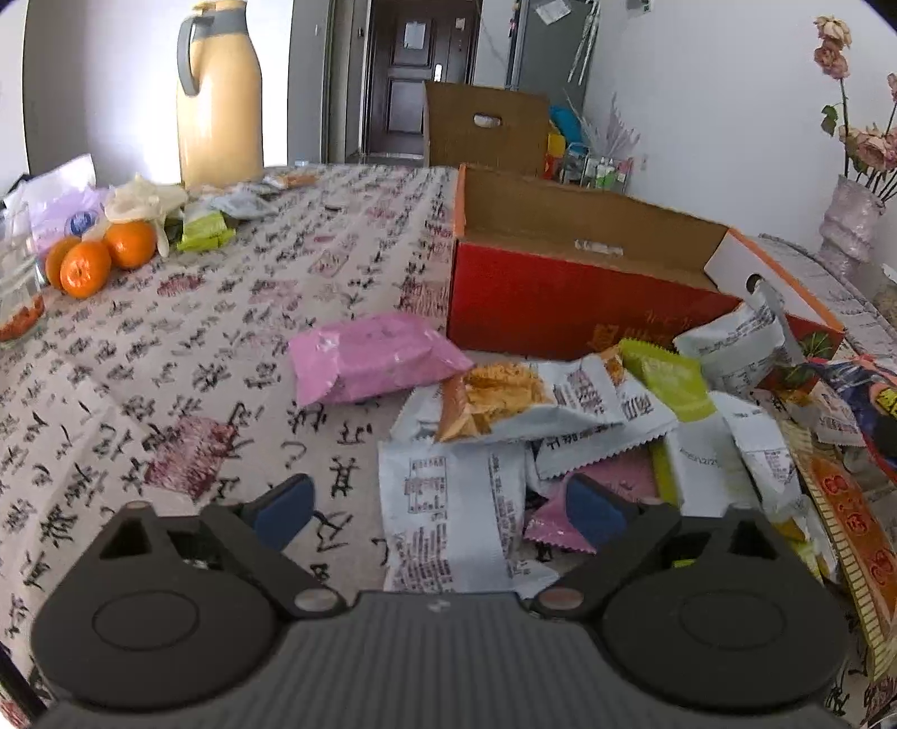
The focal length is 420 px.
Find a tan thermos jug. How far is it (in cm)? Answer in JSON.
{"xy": [219, 101], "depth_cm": 43.7}
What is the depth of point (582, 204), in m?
0.399
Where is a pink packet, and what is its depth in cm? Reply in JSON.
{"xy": [376, 356], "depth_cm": 19.8}
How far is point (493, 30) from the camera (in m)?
3.342
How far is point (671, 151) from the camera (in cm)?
141.0
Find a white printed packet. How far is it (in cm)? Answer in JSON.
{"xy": [449, 522], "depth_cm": 14.7}
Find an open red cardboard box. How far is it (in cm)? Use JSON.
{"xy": [561, 303], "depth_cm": 22.9}
